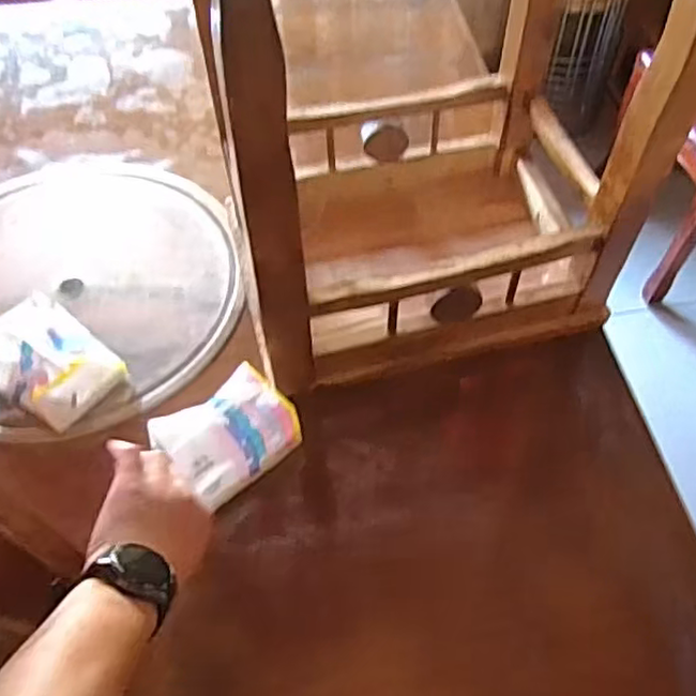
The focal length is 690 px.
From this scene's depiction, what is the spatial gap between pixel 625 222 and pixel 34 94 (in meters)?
0.841

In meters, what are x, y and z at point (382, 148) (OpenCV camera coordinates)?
(0.044, -0.241, 0.817)

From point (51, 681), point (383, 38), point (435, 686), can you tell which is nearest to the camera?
point (51, 681)

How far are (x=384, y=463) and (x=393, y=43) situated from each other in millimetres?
771

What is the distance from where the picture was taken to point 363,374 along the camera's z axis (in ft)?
2.356

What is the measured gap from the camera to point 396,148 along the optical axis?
818 mm

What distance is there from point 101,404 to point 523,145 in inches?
22.87

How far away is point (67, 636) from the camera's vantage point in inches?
15.50

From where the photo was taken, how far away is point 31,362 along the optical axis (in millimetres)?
698

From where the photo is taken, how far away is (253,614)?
0.612m

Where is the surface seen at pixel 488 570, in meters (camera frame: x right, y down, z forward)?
(0.138, 0.214, 0.657)

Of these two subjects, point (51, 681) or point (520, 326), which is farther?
point (520, 326)

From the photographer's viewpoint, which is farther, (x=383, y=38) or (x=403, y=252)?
(x=383, y=38)

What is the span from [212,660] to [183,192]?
1.933 feet

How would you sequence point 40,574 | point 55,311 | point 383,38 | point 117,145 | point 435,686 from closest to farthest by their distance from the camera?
1. point 40,574
2. point 435,686
3. point 55,311
4. point 117,145
5. point 383,38

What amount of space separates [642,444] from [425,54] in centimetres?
78.2

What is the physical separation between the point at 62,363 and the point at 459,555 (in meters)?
0.426

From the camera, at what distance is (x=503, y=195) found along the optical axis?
875 mm

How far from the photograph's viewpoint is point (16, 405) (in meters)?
0.750

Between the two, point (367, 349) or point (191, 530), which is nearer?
point (191, 530)

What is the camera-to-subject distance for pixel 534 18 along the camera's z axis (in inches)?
27.08

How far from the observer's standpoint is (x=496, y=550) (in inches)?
26.12

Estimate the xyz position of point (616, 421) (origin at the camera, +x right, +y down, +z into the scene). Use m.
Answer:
(0.289, 0.078, 0.710)
